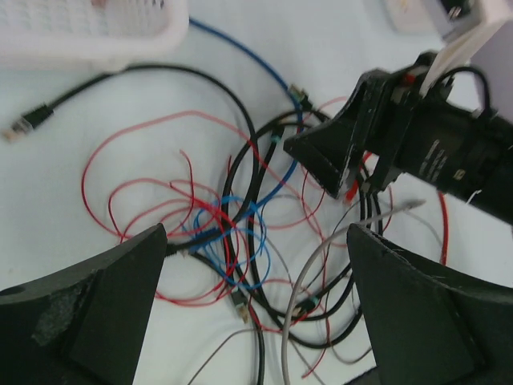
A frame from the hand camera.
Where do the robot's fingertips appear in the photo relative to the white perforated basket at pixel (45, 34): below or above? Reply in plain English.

In the photo, the robot's fingertips are below the white perforated basket at pixel (45, 34).

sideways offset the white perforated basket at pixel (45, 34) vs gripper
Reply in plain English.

Lining my fingers up with the white perforated basket at pixel (45, 34) takes a sideways move of 13.1 centimeters left.

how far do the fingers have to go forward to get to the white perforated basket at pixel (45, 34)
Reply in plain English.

Looking down the gripper's axis, the fingertips are behind the white perforated basket at pixel (45, 34) by 11.9 centimeters.

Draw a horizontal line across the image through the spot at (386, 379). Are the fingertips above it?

Yes.

